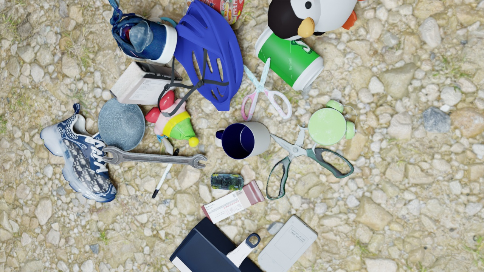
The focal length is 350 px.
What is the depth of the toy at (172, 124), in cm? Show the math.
Endpoints: (154, 106), (194, 147)
Actual size ~ 13.7 cm
Size in the image = sqrt((194 - 154)**2 + (147 - 106)**2) = 57 px
Distance = focal length * actual size / size in the image = 350 * 13.7 / 57 = 84.1 cm
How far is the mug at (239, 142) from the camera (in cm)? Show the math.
Endpoints: (215, 136), (270, 136)
Actual size ~ 12.3 cm
Size in the image = 270 - 215 = 55 px
Distance = focal length * actual size / size in the image = 350 * 12.3 / 55 = 78.3 cm
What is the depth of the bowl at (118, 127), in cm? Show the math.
Endpoints: (123, 103), (123, 150)
Actual size ~ 12.1 cm
Size in the image = 150 - 103 = 47 px
Distance = focal length * actual size / size in the image = 350 * 12.1 / 47 = 90.1 cm
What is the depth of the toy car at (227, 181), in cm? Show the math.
Endpoints: (210, 180), (243, 182)
Actual size ~ 8.0 cm
Size in the image = sqrt((243 - 210)**2 + (182 - 180)**2) = 33 px
Distance = focal length * actual size / size in the image = 350 * 8.0 / 33 = 84.8 cm
